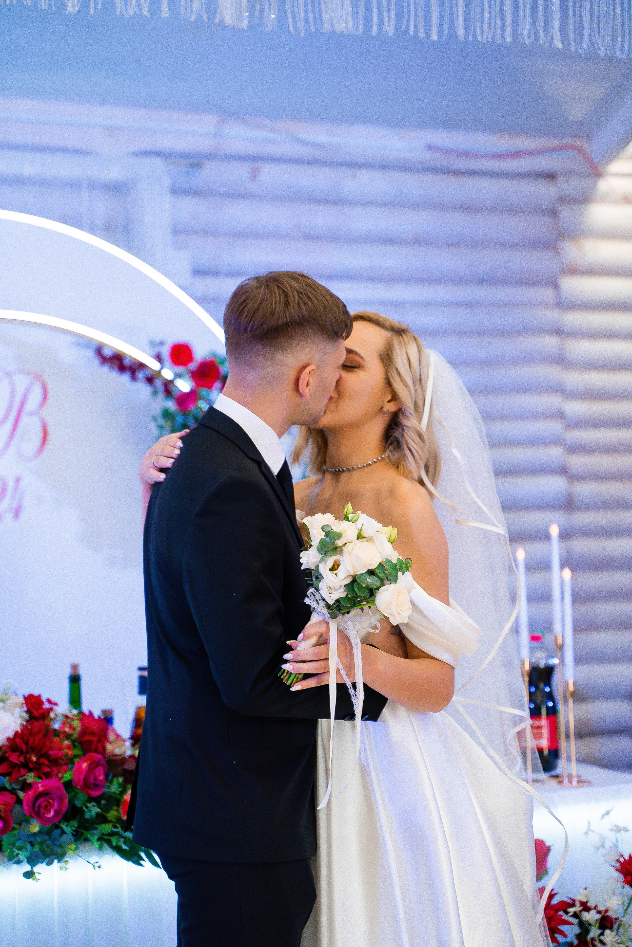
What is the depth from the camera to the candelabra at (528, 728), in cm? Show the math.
Edge pixels: (525, 659), (529, 784)
Physical size across the view ≈ 29.1 cm
Size in pixels = √((529 - 525)² + (784 - 659)²) = 125 px
Focal length ≈ 1970 px
Depth = focal length · physical size / size in pixels = 1970 · 29.1 / 125 = 458.6 cm
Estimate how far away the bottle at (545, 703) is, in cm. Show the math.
Edge pixels: (542, 634), (544, 770)
Physical size across the view ≈ 33.4 cm
Size in pixels = √((544 - 542)² + (770 - 634)²) = 136 px
Depth = focal length · physical size / size in pixels = 1970 · 33.4 / 136 = 483.8 cm
